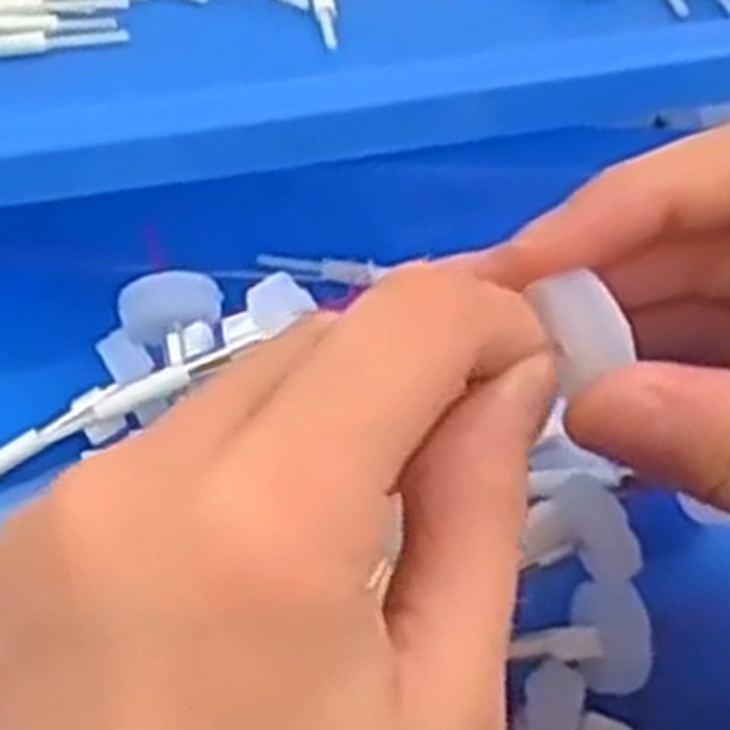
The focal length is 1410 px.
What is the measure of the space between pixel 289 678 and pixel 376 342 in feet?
0.141

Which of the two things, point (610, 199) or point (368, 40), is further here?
point (368, 40)

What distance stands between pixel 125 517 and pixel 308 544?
22 millimetres

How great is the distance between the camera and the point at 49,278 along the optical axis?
324mm

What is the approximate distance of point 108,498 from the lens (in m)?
0.169

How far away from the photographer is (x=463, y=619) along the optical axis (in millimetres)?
186

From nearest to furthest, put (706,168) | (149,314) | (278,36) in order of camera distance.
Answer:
(706,168) → (149,314) → (278,36)

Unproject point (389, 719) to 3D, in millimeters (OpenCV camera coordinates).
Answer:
(3, 43, 172)

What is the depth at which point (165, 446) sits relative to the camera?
0.561 ft

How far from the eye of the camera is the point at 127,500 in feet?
0.552

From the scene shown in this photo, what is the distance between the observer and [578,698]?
262 mm

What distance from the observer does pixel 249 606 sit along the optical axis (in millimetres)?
162

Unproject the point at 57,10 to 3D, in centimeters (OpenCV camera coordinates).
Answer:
(-7.3, -8.4, 32.6)

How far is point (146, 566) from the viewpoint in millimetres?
164

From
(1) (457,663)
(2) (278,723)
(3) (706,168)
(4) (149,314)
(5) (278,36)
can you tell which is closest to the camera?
(2) (278,723)

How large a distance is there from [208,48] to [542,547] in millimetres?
138

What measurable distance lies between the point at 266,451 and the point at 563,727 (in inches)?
4.66

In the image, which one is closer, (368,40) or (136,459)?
(136,459)

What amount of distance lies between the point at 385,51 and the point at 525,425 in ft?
0.466

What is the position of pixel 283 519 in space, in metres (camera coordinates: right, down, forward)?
(-0.009, 0.018, 0.165)

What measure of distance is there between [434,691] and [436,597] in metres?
0.013

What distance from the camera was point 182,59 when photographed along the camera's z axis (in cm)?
32.0

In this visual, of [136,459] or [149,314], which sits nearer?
[136,459]
